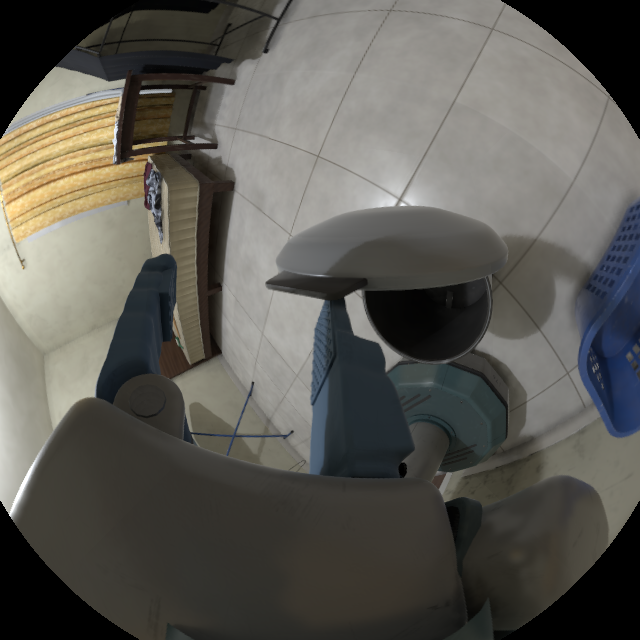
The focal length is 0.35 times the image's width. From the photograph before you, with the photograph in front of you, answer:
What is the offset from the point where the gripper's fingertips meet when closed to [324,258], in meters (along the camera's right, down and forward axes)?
(0.003, -0.035, 0.001)

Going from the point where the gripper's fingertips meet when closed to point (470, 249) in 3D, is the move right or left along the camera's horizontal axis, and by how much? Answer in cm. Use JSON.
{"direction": "right", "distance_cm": 9.8}

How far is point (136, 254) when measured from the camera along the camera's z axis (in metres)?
1.94

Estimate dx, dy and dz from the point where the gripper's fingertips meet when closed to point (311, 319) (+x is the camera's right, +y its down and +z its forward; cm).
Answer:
(-4.3, 0.4, 97.7)

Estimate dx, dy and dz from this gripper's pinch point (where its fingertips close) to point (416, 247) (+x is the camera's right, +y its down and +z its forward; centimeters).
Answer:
(5.8, -3.7, -2.4)

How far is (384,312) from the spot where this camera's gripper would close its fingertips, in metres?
0.36

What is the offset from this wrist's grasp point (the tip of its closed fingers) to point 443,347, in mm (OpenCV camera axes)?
(253, 63, 259)

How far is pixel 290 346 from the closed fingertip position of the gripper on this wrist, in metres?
1.24

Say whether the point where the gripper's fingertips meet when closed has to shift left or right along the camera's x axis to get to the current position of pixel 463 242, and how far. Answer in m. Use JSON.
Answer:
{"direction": "right", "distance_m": 0.094}

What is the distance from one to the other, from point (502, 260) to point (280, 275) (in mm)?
172

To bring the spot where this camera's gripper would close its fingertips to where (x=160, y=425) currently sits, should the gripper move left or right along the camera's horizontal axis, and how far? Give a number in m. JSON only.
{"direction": "left", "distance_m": 0.036}

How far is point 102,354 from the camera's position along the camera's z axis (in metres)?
1.84

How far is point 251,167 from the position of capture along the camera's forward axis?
1.00 meters

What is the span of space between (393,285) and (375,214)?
3.20 inches

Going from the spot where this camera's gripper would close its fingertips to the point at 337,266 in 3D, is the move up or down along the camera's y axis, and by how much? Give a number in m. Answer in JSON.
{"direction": "up", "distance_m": 0.027}

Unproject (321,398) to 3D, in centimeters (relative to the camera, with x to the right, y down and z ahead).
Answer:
(0.1, 3.1, 8.3)

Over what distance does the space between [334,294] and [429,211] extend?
126mm

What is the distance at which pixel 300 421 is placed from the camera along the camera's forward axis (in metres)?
1.71

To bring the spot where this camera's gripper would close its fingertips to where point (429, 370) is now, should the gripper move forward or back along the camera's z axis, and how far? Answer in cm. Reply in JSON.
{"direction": "forward", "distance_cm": 42.9}

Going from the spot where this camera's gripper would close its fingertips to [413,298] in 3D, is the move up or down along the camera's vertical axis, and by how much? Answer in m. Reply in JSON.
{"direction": "up", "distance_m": 0.053}
